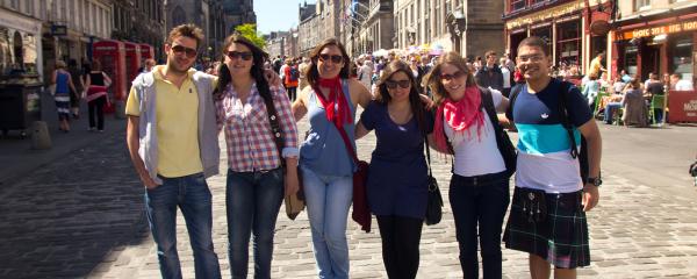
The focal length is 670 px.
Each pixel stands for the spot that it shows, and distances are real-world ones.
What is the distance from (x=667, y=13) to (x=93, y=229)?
2045 centimetres

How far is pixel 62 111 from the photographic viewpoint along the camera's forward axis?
16.0 meters

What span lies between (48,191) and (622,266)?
7.03m

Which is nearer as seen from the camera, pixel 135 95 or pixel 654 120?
pixel 135 95

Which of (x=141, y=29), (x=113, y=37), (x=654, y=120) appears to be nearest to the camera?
(x=654, y=120)

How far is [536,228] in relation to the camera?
388 centimetres

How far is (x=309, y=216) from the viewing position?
425 cm

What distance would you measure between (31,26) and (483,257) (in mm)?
31715

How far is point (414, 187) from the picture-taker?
4.10m

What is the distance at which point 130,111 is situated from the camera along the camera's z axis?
3.88m

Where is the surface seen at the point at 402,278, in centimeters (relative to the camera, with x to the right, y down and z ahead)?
(34, 88, 426)

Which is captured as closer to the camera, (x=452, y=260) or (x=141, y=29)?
(x=452, y=260)

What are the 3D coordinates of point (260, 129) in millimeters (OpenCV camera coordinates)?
(-522, -59, 4008)

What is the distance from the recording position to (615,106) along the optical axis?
17.5m

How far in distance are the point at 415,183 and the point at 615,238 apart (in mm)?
2934

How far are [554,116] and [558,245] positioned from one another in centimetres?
73

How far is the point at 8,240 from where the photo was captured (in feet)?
20.8

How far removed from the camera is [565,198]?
377 cm

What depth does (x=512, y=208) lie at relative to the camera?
4027mm

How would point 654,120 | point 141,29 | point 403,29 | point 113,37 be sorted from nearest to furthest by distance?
1. point 654,120
2. point 113,37
3. point 141,29
4. point 403,29

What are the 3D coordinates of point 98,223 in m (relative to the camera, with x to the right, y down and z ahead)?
(-2.59, 0.87, 6.95)

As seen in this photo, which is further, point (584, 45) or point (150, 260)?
point (584, 45)

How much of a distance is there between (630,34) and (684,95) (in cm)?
822
